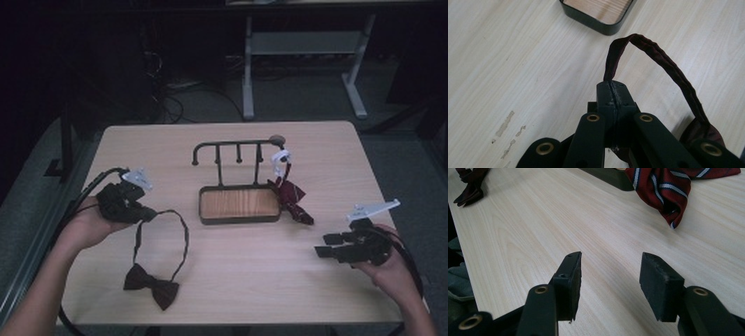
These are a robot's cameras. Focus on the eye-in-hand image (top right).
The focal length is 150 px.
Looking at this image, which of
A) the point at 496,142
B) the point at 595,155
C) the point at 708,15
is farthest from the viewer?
the point at 708,15

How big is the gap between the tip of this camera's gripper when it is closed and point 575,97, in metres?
0.110

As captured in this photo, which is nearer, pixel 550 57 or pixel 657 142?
pixel 657 142

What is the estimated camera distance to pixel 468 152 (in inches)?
8.05

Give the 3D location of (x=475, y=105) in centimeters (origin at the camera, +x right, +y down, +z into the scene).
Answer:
(-17.3, 3.1, 21.5)

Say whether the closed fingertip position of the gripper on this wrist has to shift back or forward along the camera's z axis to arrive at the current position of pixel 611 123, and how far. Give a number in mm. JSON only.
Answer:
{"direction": "back", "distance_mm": 31}

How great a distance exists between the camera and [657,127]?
0.067 metres

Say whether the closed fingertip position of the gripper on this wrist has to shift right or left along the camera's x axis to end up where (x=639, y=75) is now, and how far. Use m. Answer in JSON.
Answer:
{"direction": "right", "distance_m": 0.051}

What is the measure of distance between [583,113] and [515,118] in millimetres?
96

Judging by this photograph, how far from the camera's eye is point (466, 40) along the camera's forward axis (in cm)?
23.4

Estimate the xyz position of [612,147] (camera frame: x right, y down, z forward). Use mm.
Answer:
(9, 35, 83)

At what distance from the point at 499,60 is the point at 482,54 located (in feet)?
0.102

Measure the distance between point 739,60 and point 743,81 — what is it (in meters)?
0.031

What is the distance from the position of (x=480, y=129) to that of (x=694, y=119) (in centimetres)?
29.4

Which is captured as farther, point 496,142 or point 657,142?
point 496,142

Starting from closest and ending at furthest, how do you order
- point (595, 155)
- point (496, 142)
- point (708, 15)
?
point (595, 155), point (496, 142), point (708, 15)

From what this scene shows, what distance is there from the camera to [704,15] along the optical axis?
9.12 inches

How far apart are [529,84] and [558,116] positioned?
6.4 centimetres

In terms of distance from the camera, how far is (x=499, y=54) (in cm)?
22.8

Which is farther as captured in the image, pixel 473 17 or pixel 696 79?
pixel 473 17

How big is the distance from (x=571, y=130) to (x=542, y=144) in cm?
15.3

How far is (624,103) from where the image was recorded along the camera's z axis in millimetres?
84

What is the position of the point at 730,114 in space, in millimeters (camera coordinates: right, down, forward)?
(183, 42, 204)

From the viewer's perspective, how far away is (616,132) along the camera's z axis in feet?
0.268

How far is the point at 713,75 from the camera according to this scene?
0.703 ft

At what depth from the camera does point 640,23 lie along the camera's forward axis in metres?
0.232

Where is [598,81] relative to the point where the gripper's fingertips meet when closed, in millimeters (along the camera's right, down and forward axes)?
(-6, -11, 105)
